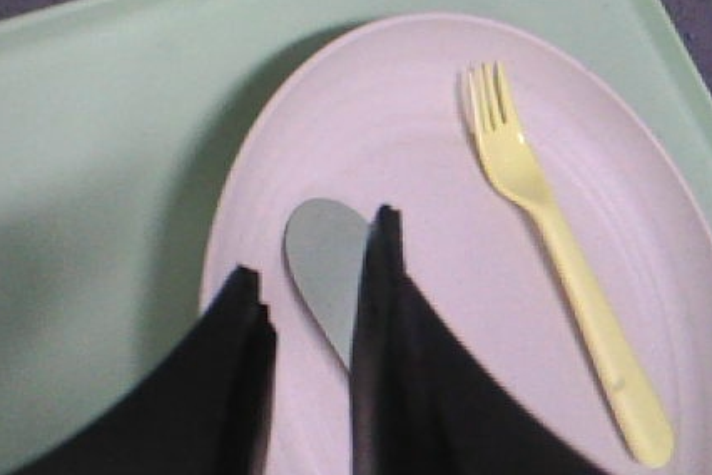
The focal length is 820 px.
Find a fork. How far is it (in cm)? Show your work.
Pixel: (510, 164)
Edges: (469, 70), (657, 468)
Apparent span = √((657 − 469)² + (468 − 70)²) = 440 px
Actual span ≈ 16.5 cm
Distance from the camera = focal length × actual span / apparent span = 820 × 16.5 / 440 = 30.8 cm
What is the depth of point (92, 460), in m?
0.070
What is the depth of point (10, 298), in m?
0.213
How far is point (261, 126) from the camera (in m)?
0.232
